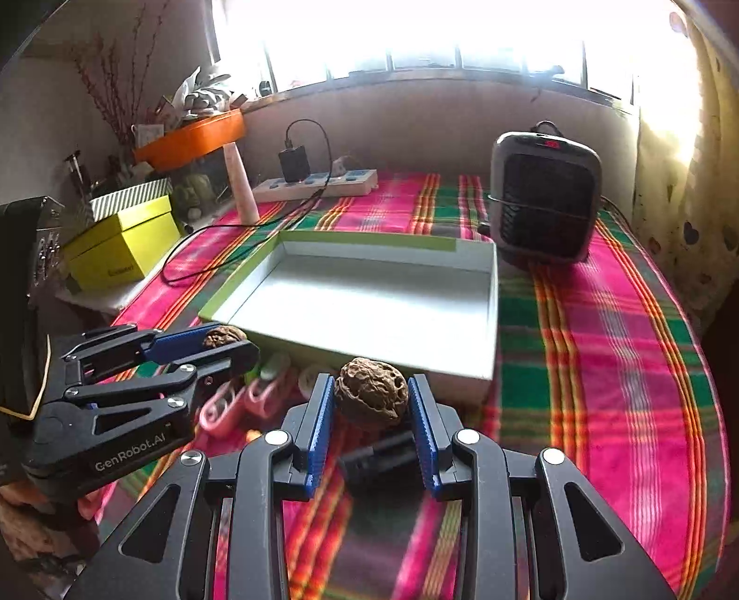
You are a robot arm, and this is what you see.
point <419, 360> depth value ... 21cm
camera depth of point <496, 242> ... 29cm
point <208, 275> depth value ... 35cm
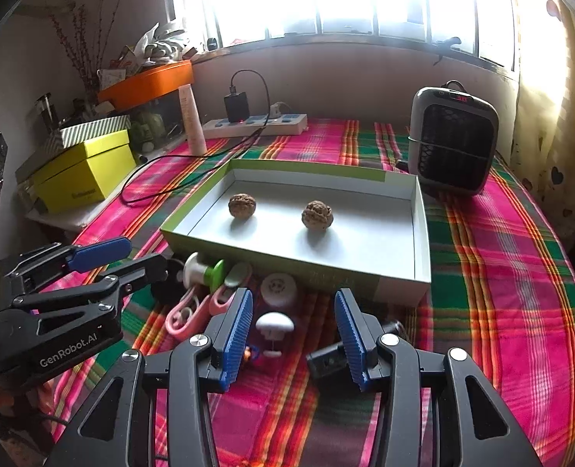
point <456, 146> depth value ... 22cm
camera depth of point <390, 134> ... 42cm
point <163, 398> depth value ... 13cm
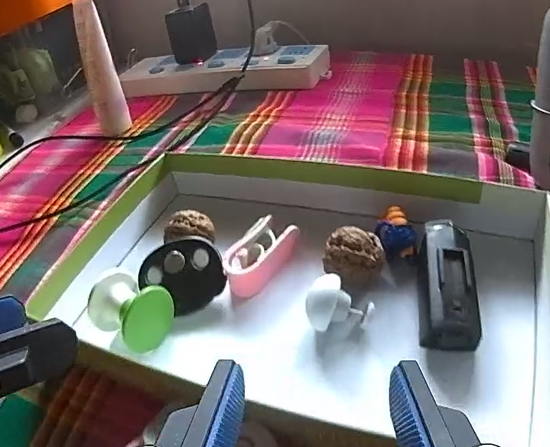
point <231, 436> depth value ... 10cm
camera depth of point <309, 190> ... 26cm
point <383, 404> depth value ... 17cm
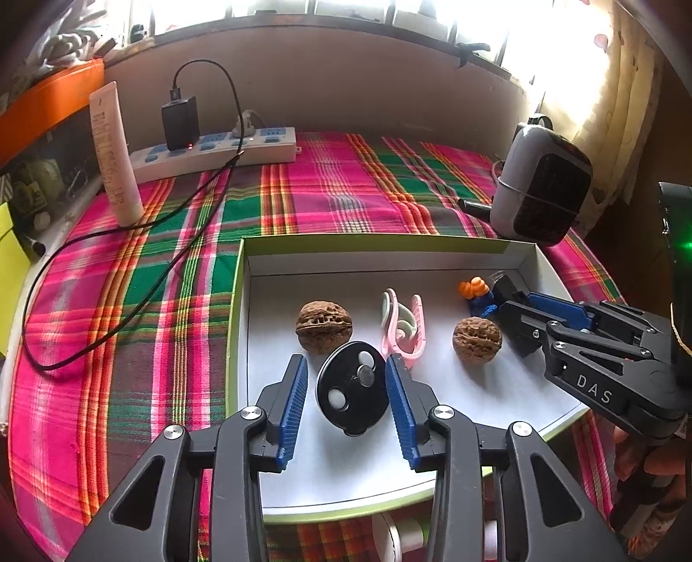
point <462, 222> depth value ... 25cm
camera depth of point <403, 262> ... 19cm
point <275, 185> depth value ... 25cm
